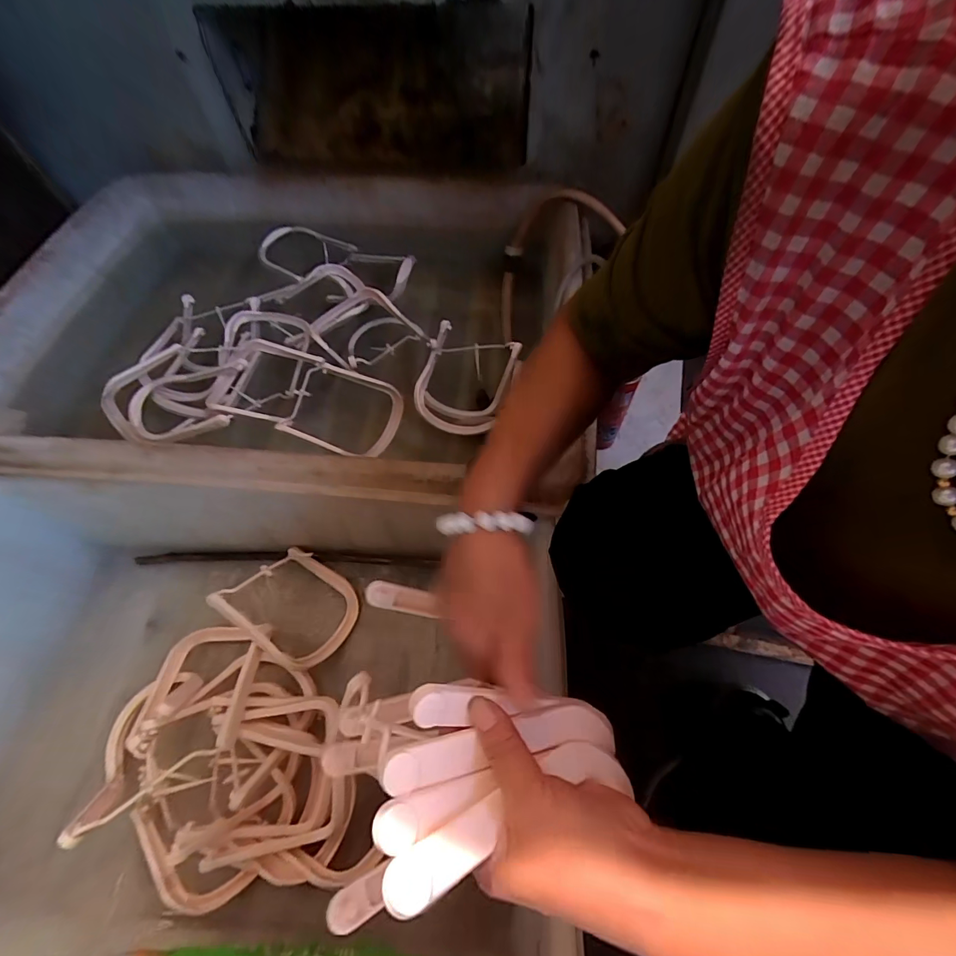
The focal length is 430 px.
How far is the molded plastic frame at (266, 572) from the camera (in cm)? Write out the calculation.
Endpoints: (206, 598), (359, 613)
Actual size ≈ 25.2 cm
Size in the image = √((359 - 206)² + (613 - 598)²) = 154 px
Depth = focal length × actual size / size in the image = 430 × 25.2 / 154 = 70.4 cm
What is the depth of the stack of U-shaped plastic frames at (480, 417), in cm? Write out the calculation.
Endpoints: (478, 343), (446, 433)
Actual size ≈ 18.6 cm
Size in the image = √((478 - 446)² + (433 - 343)²) = 96 px
Depth = focal length × actual size / size in the image = 430 × 18.6 / 96 = 83.3 cm
